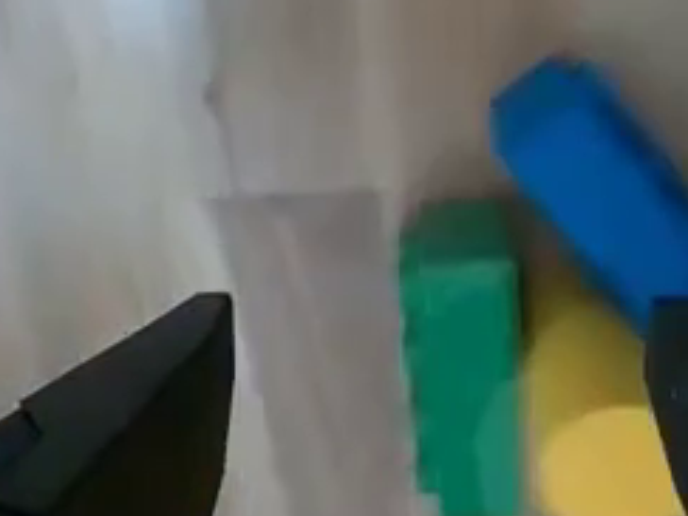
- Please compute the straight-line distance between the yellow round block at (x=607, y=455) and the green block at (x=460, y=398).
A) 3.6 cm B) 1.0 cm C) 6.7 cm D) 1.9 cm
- A
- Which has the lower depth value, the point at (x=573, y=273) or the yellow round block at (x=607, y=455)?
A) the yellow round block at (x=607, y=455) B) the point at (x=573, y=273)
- A
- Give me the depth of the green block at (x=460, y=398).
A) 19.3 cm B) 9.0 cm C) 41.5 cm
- A
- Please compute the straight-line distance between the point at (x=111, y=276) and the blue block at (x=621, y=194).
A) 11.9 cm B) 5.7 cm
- A
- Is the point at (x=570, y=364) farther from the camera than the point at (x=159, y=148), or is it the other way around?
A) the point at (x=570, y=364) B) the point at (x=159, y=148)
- B
